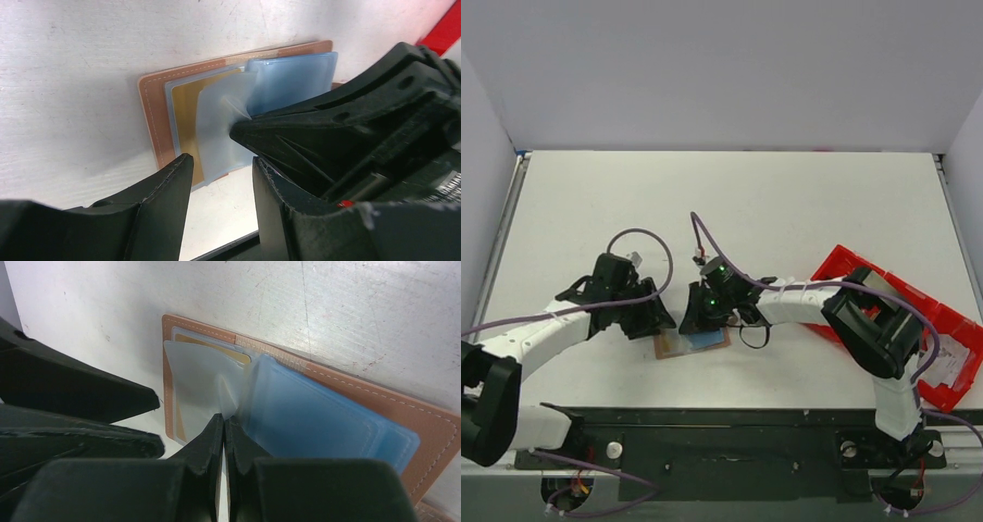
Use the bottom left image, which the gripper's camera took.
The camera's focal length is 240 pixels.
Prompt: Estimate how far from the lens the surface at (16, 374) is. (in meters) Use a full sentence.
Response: The range from the camera to the surface at (16, 374) is 0.121 meters.

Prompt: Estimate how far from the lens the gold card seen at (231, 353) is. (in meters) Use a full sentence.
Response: The range from the camera to the gold card seen at (231, 353) is 0.132 meters.

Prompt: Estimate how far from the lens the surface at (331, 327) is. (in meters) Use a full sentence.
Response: The range from the camera to the surface at (331, 327) is 0.099 meters.

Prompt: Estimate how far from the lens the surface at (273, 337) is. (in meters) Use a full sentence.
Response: The range from the camera to the surface at (273, 337) is 0.117 meters.

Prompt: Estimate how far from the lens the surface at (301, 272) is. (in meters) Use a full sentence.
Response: The range from the camera to the surface at (301, 272) is 0.099 meters.

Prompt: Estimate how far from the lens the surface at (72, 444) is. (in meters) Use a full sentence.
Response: The range from the camera to the surface at (72, 444) is 0.099 meters.

